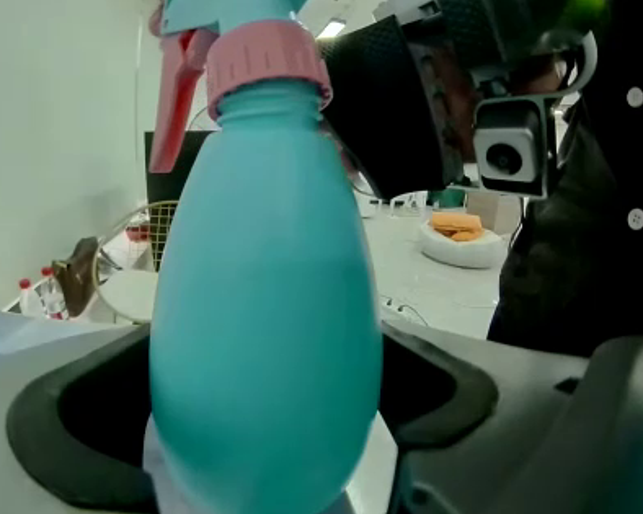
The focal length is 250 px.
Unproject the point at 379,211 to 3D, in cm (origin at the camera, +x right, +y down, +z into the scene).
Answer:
(114.8, -86.8, 483.8)

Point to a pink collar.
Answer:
[270, 67]

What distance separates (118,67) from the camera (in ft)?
2.883

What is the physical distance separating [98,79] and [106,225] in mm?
845

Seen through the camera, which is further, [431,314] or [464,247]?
[464,247]

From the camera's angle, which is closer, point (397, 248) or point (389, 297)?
point (389, 297)

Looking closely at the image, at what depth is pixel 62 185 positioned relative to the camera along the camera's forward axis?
63.1 centimetres

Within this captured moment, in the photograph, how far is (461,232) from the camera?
2.621 meters

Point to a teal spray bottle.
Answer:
[263, 325]

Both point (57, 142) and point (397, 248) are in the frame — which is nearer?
point (57, 142)

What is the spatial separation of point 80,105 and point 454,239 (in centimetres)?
322.7

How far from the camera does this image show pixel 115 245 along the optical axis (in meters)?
1.127

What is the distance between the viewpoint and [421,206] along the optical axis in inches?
206.49

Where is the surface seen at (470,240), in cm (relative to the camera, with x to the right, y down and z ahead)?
(158.2, -12.3, 253.9)

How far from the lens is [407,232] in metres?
3.690

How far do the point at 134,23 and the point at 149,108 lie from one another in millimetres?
765

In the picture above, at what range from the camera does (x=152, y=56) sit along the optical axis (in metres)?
1.380

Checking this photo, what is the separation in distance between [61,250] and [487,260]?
11.070ft

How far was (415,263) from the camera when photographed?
2.665 metres
